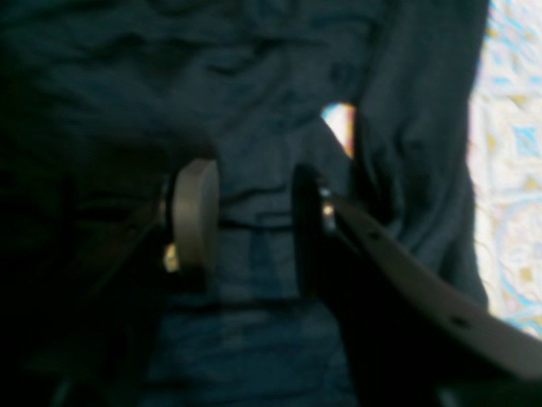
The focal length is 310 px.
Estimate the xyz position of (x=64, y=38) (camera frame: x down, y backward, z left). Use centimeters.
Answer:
(-9.1, -16.2, 11.4)

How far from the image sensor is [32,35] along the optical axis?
15.7 cm

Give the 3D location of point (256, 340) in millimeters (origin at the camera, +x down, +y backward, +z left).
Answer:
(80, -180, 9)

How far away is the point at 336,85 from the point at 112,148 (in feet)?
0.480

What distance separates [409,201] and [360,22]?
128 millimetres

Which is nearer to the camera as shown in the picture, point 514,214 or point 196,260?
point 196,260

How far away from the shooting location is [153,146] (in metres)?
0.158

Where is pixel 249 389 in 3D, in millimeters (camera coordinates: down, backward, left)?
(108, -179, 13)

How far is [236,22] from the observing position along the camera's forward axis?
19.3cm

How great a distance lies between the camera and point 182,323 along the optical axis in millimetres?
169

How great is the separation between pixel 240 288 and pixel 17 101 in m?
0.150

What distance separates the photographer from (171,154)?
16.0 centimetres

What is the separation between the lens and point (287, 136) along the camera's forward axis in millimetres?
196

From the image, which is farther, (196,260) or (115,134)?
(115,134)

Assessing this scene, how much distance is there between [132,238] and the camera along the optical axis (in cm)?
7.6

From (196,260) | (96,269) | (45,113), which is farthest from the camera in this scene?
(45,113)

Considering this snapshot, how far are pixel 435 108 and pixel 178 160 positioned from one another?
7.25 inches

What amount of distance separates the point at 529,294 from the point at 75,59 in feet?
1.179

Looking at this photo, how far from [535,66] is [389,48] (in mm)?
150

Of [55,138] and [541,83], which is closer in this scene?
[55,138]

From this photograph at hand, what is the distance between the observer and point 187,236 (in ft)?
0.297

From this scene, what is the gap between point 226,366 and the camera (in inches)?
6.89

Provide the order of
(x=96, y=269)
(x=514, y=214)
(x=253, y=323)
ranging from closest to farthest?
(x=96, y=269)
(x=253, y=323)
(x=514, y=214)
